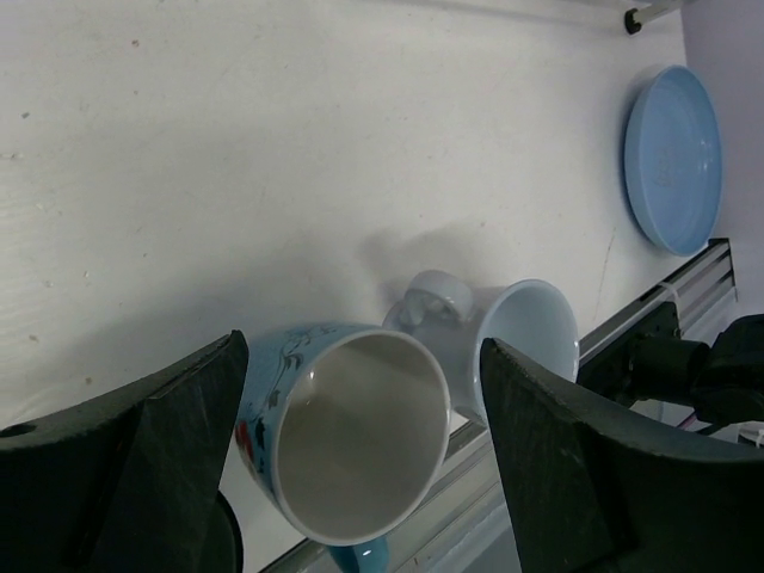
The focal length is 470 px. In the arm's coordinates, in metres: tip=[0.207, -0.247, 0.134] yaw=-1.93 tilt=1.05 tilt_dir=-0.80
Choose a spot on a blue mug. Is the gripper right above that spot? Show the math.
Blue mug: pixel (358, 443)
Going straight down, the gripper lands at: (316, 338)
Gap right in the image ≈ 0.041 m
Gap up in the image ≈ -0.055 m
Image right, in the arm's axes = (cos(yaw), sin(yaw)) = (cos(-1.93), sin(-1.93)) = (-0.352, -0.936)
Image up, in the arm's axes = (-sin(yaw), cos(yaw)) = (0.936, -0.352)
Move = gap right · image right + gap up · image up = 0.041 · (-0.352, -0.936) + (-0.055) · (0.936, -0.352) = (-0.066, -0.019) m
Goal = tip + move = (0.207, -0.247) + (-0.066, -0.019) = (0.141, -0.266) m
Distance to move = √((-0.066)² + (-0.019)²) = 0.069 m
Lined up (within 0.02 m)? 0.069 ≥ 0.02, so no
